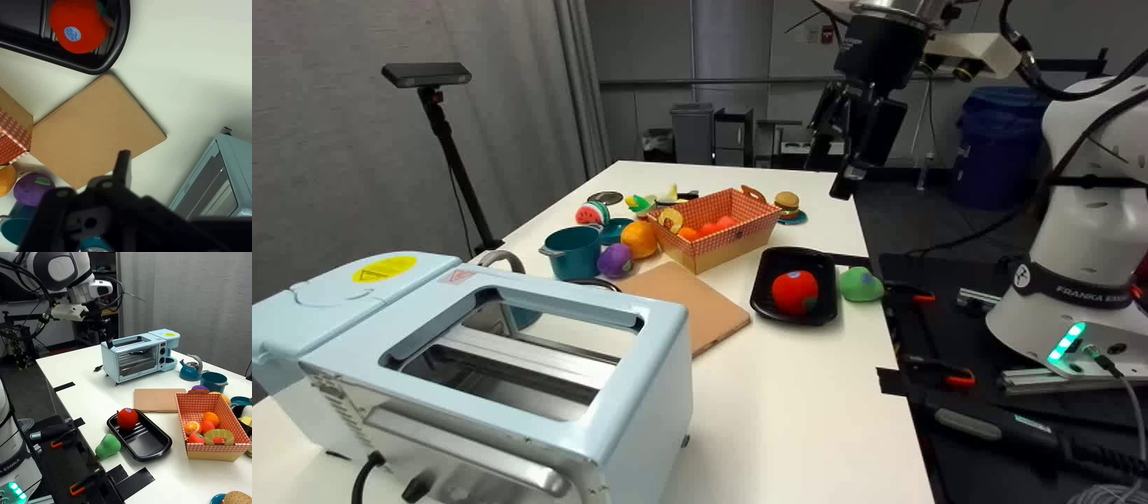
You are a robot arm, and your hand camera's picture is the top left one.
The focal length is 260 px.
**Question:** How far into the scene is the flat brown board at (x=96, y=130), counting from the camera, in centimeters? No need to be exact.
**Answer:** 50 centimeters

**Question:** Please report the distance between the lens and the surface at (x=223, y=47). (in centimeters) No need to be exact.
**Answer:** 40 centimeters

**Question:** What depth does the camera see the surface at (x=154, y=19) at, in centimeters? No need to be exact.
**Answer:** 39 centimeters

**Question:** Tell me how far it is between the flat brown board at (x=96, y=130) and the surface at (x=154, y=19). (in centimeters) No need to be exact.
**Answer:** 23 centimeters

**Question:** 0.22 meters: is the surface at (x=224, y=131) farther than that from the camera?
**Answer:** Yes

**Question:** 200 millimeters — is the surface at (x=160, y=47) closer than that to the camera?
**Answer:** No

